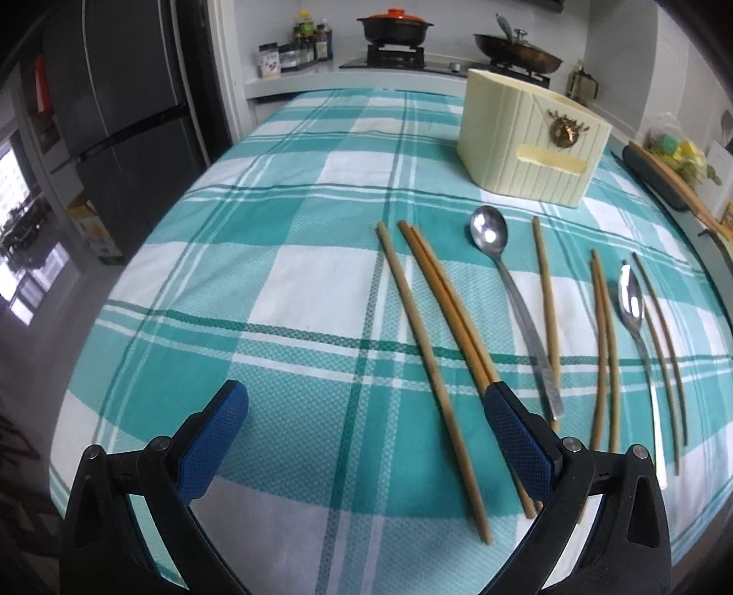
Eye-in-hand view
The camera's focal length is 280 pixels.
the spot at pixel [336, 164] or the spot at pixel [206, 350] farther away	The spot at pixel [336, 164].
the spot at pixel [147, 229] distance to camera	94 centimetres.
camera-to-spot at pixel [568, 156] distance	21 centimetres.
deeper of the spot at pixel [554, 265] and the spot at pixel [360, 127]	The spot at pixel [360, 127].
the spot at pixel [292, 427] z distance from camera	13 centimetres.
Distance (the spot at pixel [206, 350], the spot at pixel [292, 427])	8 centimetres.
